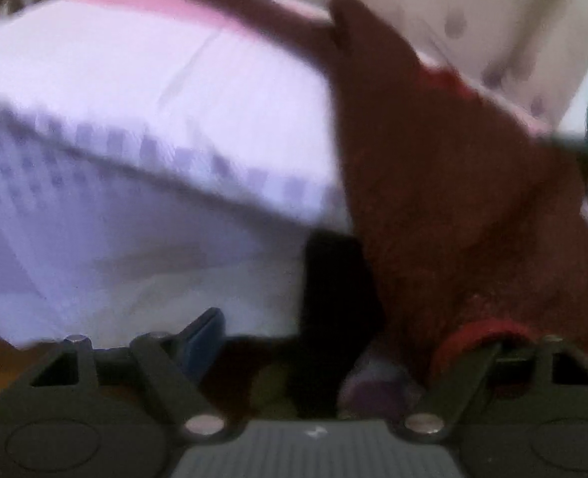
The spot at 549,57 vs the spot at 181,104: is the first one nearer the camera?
no

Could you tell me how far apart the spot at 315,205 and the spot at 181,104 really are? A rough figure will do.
About 0.13 m.

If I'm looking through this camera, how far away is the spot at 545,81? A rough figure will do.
Approximately 0.71 m.

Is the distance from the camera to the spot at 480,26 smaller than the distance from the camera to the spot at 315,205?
no

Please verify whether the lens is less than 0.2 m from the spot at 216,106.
no

